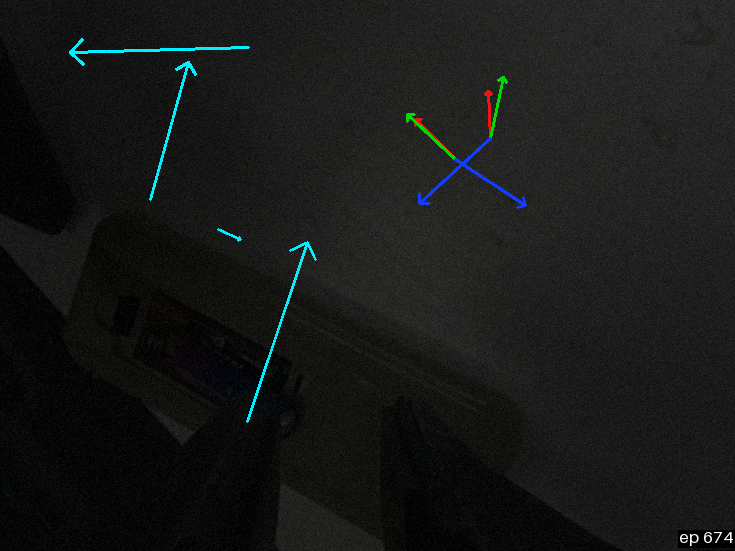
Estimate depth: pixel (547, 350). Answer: 0.217 m
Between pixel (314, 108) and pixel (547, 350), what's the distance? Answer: 0.089 m
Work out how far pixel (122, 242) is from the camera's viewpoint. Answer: 0.237 m
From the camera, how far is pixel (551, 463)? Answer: 0.219 m
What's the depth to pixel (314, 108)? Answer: 0.233 m
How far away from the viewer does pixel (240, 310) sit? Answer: 0.222 m
